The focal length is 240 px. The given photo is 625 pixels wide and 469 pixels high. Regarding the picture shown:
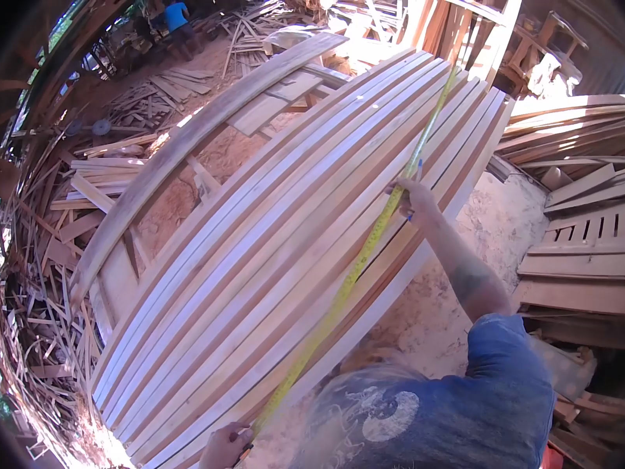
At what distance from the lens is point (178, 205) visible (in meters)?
1.826

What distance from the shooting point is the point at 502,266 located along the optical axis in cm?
125.2

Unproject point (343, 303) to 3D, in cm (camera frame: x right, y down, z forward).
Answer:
(6.5, 14.3, 48.4)

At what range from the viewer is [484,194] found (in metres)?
1.447

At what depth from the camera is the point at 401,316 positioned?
1307mm

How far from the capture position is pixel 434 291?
1.259 metres

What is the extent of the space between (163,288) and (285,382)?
1.485 feet

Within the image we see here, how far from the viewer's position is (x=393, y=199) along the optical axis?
0.484 m

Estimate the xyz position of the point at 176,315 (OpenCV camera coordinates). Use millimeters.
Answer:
(-379, 219, 558)

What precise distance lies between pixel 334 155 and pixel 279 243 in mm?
281

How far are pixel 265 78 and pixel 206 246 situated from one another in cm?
87.5

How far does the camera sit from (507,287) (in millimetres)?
1210

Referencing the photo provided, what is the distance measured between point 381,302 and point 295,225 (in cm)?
27.0

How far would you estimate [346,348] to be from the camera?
18.39 inches

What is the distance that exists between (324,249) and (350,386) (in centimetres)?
30.2

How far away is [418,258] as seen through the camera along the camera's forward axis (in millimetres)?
488

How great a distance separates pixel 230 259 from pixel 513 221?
1876mm

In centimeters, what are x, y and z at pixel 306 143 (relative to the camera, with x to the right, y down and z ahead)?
(-1.8, -26.7, 67.4)
